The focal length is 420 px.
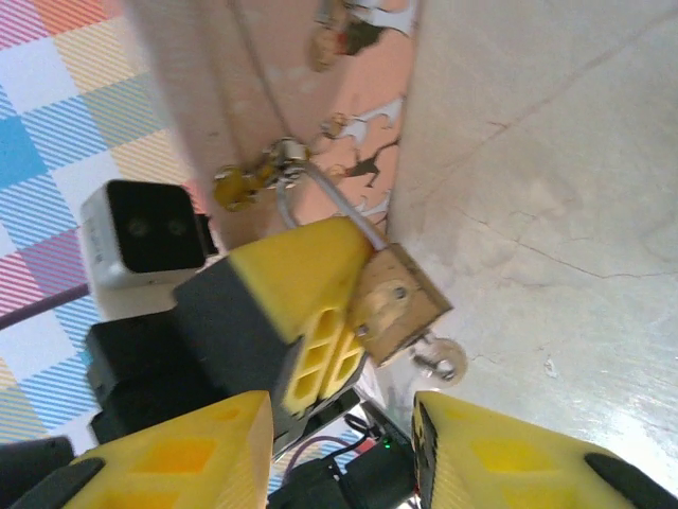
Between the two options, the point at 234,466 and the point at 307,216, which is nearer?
the point at 234,466

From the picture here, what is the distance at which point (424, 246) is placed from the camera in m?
0.204

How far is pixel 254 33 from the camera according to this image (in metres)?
0.111

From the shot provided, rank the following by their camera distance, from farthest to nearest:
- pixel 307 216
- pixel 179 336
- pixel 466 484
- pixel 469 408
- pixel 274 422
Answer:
1. pixel 307 216
2. pixel 179 336
3. pixel 274 422
4. pixel 469 408
5. pixel 466 484

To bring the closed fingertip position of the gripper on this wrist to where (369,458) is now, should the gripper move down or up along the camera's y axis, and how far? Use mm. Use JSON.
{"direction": "down", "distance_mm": 177}

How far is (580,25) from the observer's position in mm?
91

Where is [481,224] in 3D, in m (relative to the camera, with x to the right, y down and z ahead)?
(0.055, -0.012, 0.155)

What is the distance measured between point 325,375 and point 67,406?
2.146 feet

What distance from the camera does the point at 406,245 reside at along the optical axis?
0.727 ft

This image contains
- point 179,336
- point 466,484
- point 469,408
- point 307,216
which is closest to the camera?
point 466,484

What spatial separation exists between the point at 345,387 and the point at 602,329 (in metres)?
0.088

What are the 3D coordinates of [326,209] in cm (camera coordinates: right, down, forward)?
(-0.3, -2.1, 18.5)

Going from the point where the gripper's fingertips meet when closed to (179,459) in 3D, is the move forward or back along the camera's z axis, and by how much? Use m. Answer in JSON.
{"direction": "back", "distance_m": 0.020}

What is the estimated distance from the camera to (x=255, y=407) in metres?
0.081

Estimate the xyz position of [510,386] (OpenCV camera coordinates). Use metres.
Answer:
(0.081, 0.060, 0.190)

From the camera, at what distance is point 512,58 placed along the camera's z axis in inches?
4.34

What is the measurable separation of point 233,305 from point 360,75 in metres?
0.087

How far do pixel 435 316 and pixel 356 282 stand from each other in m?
0.026

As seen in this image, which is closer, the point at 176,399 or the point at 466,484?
the point at 466,484

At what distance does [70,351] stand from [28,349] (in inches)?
2.17

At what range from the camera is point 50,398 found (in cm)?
61.6

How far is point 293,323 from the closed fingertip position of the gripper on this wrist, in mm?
29

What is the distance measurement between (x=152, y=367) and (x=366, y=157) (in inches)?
4.52

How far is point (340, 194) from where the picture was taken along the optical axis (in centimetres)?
13.4

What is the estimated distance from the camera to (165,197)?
7.30 inches

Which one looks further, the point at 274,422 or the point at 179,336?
the point at 179,336

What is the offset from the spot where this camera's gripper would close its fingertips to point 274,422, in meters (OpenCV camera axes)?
(-0.019, 0.014, 0.030)
